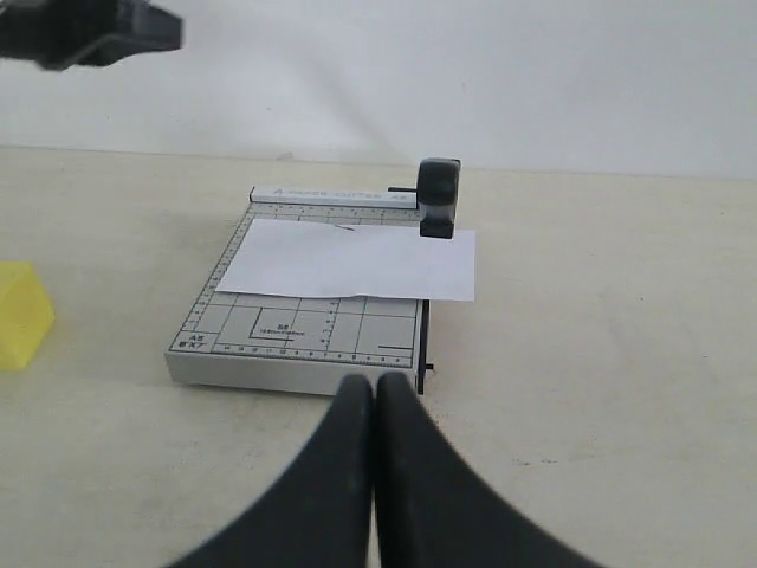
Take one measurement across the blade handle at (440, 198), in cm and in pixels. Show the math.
Physical size ≈ 2.4 cm
Edge pixels: (416, 195), (457, 200)
Size in pixels = √((457 − 416)² + (200 − 195)²) = 41 px
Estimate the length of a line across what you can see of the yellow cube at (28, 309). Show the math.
Physical size ≈ 7.9 cm
Edge pixels: (28, 263), (28, 365)
Size in pixels = 365 − 263 = 102 px
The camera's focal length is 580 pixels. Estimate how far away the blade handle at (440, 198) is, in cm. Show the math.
Distance = focal length × physical size / size in pixels = 580 × 2.4 / 41 = 34.0 cm
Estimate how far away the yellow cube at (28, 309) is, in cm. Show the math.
Distance = focal length × physical size / size in pixels = 580 × 7.9 / 102 = 44.9 cm
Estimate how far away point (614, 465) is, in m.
0.370
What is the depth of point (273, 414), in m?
0.409
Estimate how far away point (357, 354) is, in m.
0.401
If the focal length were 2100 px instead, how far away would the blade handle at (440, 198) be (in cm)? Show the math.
Distance = focal length × physical size / size in pixels = 2100 × 2.4 / 41 = 122.9 cm
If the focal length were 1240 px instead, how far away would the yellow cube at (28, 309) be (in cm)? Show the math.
Distance = focal length × physical size / size in pixels = 1240 × 7.9 / 102 = 96.0 cm
